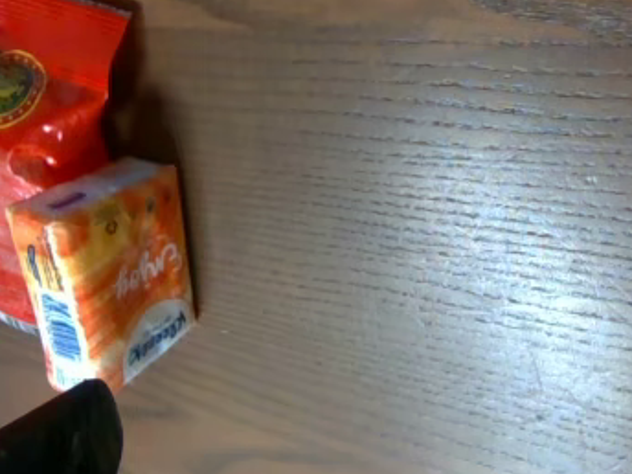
Which is further off, the surface at (417, 206) or the surface at (138, 226)?
Answer: the surface at (138, 226)
Roughly how far is the surface at (138, 226) from the surface at (392, 114) in the actual scene? Roughly is fine.
Answer: 98 mm
Looking at this photo, what's the depth of the surface at (537, 232)? Roughly is fine.
Answer: 170 mm
I need the actual distance from the surface at (423, 21) to the surface at (428, 430), not the on-screen one. Roughly is fine.
Answer: 151 mm
How far does the surface at (392, 114) lie from the point of view of this shot? Roughly is fine.
Answer: 176 mm
